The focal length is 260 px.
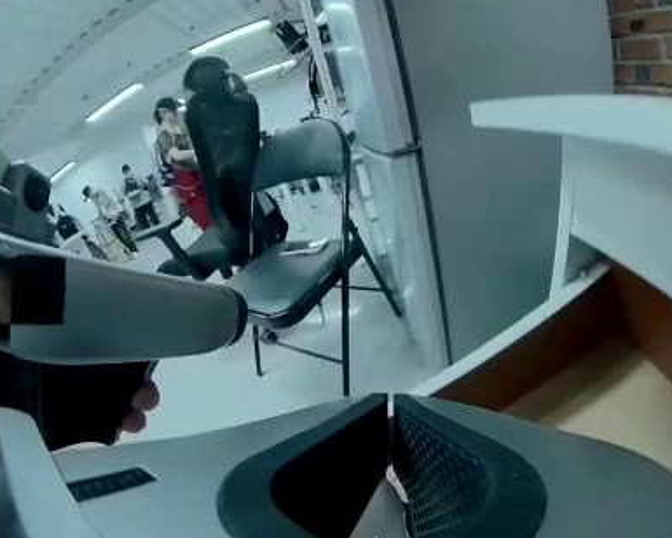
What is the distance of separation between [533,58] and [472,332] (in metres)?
0.607

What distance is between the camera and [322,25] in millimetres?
692

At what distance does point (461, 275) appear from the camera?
499 millimetres

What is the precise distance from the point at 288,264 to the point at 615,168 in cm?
78.3

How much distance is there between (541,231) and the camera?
0.454m

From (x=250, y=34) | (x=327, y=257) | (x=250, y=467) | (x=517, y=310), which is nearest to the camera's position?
(x=250, y=467)

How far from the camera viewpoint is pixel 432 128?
364 mm

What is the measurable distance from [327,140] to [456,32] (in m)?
0.487

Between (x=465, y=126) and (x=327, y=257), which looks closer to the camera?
(x=465, y=126)

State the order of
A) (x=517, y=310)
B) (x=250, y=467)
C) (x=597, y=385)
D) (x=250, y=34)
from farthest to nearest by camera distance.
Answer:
(x=250, y=34) → (x=517, y=310) → (x=597, y=385) → (x=250, y=467)

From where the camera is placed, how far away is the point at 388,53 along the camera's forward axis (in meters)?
0.308

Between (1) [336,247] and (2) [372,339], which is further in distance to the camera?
(2) [372,339]

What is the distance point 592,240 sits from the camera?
107 mm

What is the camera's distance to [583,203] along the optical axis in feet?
0.352

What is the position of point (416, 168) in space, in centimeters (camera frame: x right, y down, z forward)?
(12.6, -16.4, 39.4)

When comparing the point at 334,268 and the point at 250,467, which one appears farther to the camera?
the point at 334,268

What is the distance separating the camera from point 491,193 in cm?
41.5

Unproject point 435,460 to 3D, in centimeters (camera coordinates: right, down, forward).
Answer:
(3.1, 6.6, 7.4)

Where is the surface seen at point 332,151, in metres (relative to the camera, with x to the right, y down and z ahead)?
(-0.019, -0.337, 0.722)

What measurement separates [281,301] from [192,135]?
25.22 inches

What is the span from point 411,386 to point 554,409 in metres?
0.644

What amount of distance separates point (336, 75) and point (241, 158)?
0.476 meters

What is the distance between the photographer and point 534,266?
1.634ft
